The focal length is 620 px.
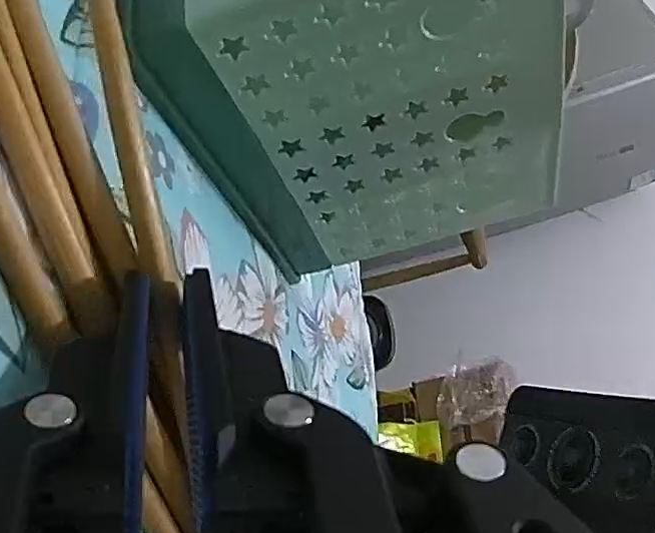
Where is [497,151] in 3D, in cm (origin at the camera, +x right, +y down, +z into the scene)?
(7.4, -4.5, 25.5)

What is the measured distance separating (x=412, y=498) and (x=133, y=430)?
40 mm

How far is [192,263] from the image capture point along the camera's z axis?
7.32 inches

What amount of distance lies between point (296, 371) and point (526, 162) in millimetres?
140

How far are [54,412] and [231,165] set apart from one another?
168mm

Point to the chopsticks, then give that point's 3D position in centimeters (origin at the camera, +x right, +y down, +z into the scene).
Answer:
(34,93), at (-5.7, -3.4, 10.9)

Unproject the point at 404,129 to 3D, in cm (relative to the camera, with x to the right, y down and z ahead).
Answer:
(3.1, -5.1, 23.5)

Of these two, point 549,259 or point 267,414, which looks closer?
point 267,414

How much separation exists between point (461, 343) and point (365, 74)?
7.446 feet

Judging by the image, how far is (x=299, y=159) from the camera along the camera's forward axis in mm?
241

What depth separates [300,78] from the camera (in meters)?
0.202

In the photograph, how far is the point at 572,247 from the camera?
2.451 metres

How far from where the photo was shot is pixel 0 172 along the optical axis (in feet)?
0.316

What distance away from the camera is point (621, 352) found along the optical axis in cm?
215.7

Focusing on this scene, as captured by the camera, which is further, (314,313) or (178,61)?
(314,313)

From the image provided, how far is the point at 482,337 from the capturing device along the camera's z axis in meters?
2.373

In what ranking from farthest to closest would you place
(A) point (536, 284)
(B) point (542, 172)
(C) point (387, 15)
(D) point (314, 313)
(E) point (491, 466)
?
(A) point (536, 284)
(D) point (314, 313)
(B) point (542, 172)
(C) point (387, 15)
(E) point (491, 466)

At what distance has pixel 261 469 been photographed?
8.2cm
